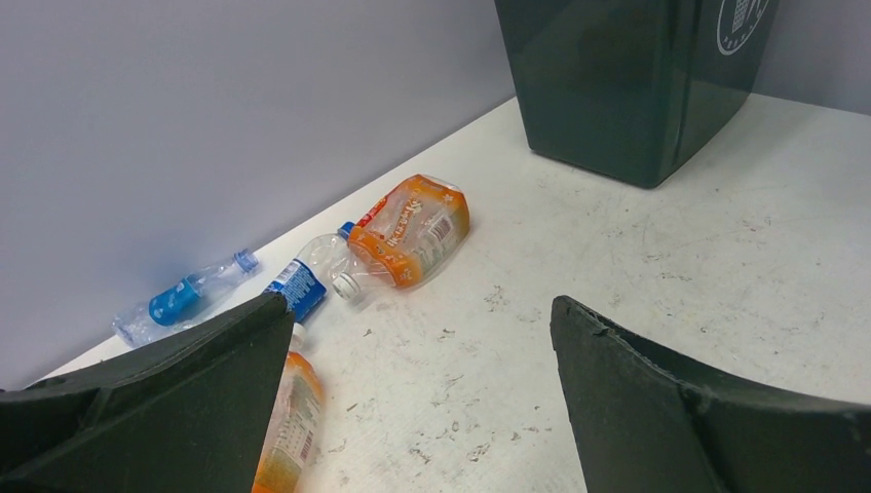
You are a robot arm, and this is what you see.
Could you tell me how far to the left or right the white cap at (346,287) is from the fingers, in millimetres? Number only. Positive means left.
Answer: 98
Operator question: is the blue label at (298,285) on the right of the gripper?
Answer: no
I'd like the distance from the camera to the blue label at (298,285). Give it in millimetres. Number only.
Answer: 531
